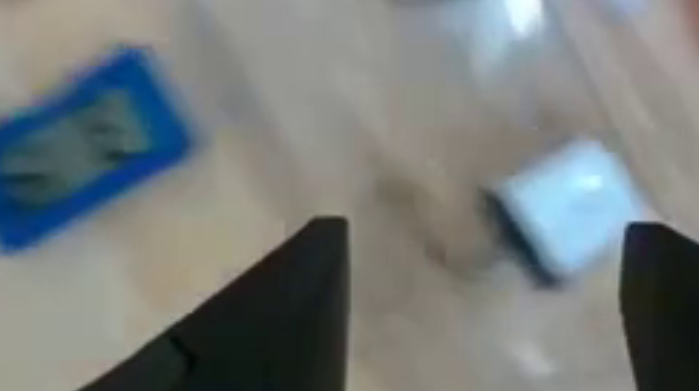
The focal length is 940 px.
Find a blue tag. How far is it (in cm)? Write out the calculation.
Pixel: (76, 150)
Opposite edges: (37, 104), (96, 209)
Size in the image = sqrt((96 - 37)^2 + (209 - 104)^2) = 120 px
Physical size: about 3.4 cm
Distance from the camera = focal length * physical size / size in the image = 940 * 3.4 / 120 = 26.6 cm
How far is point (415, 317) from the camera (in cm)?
27.2
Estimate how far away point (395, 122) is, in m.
0.270
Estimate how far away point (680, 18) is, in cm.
26.8
